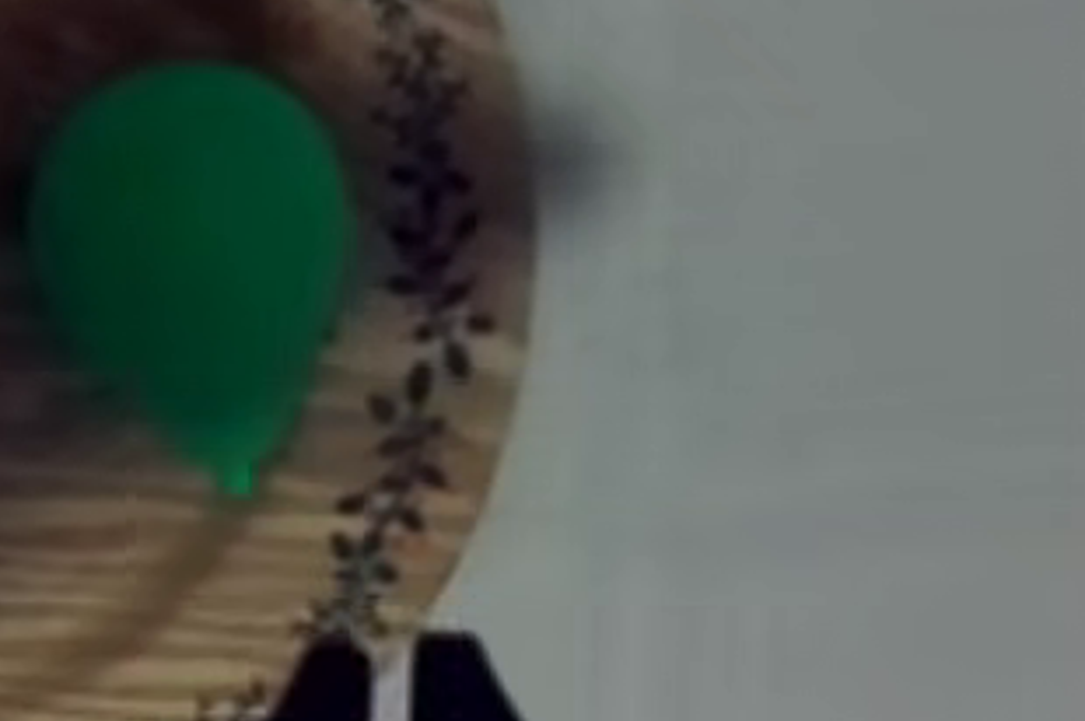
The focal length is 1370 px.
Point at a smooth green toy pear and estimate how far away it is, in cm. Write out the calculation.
Pixel: (190, 190)
Opposite edges: (95, 377), (321, 124)
Apparent size = √((321 - 95)² + (377 - 124)²) = 339 px
Physical size ≈ 6.3 cm
Distance from the camera = focal length · physical size / apparent size = 1370 · 6.3 / 339 = 25.5 cm
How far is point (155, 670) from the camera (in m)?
0.29
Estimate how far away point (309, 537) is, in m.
0.30
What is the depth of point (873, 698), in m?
0.37
